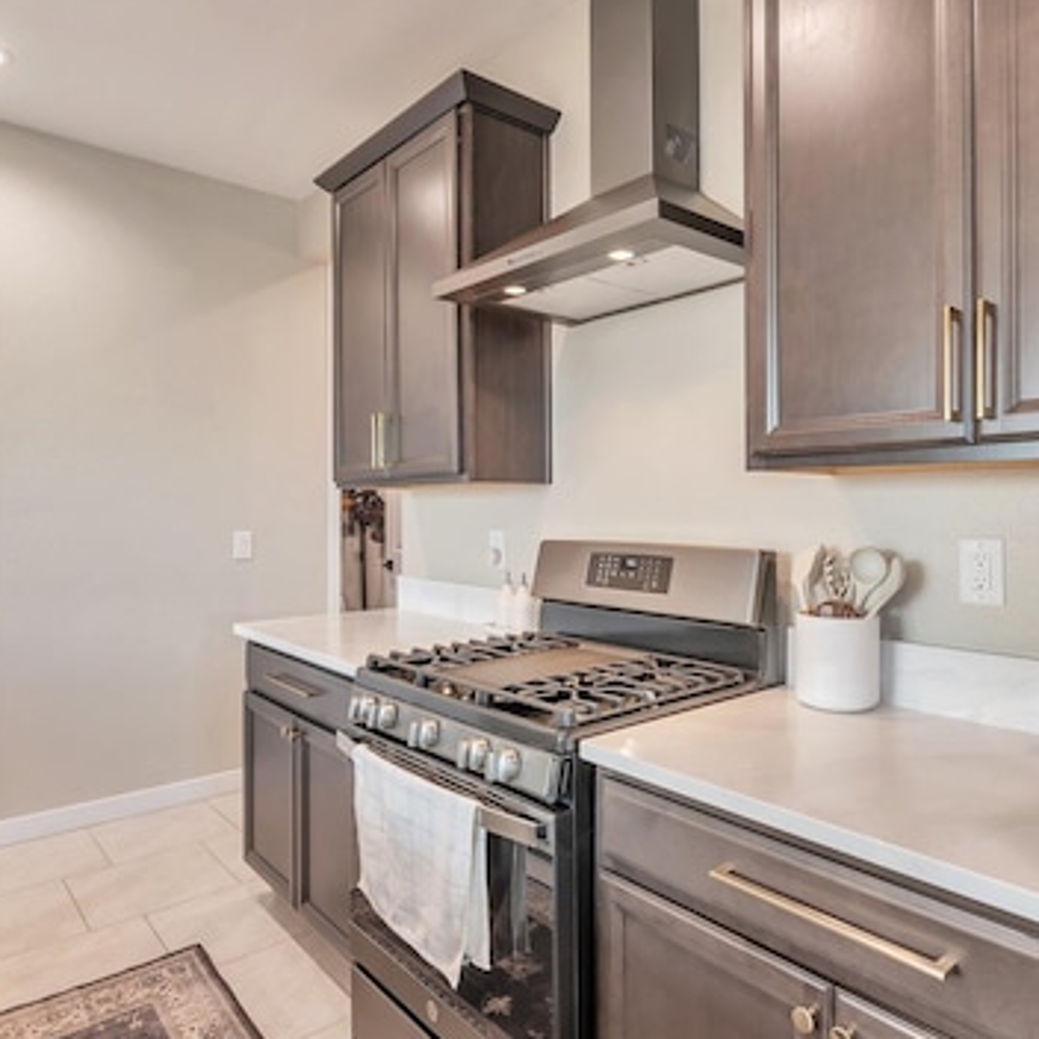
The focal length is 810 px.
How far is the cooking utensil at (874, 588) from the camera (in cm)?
162.3
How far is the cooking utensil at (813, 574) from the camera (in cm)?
170.7
